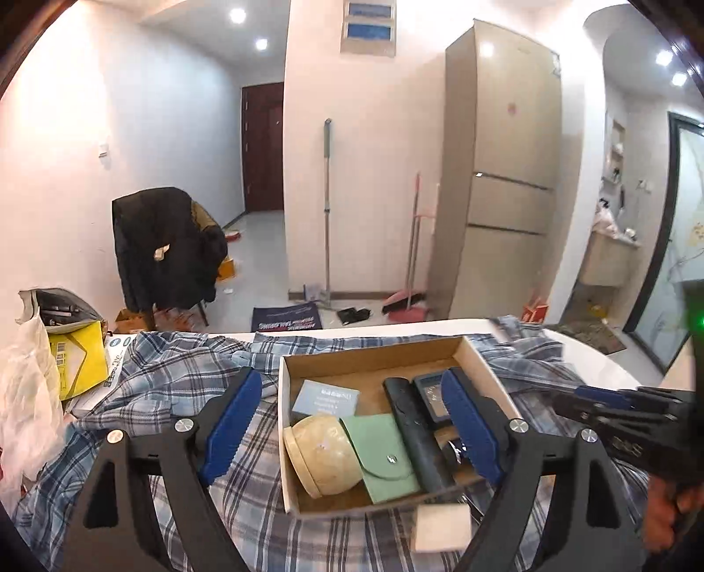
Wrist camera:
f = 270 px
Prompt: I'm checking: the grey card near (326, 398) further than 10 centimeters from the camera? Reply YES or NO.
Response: YES

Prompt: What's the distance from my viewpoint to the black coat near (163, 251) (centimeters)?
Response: Close to 109.3 centimeters.

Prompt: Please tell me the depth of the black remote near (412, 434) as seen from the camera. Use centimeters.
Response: Roughly 24.5 centimeters.

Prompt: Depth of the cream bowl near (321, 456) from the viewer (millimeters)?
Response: It's roughly 172 millimeters from the lens.

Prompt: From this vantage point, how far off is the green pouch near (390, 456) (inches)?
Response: Depth: 8.8 inches.

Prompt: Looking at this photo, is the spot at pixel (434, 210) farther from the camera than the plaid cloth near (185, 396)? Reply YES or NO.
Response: YES

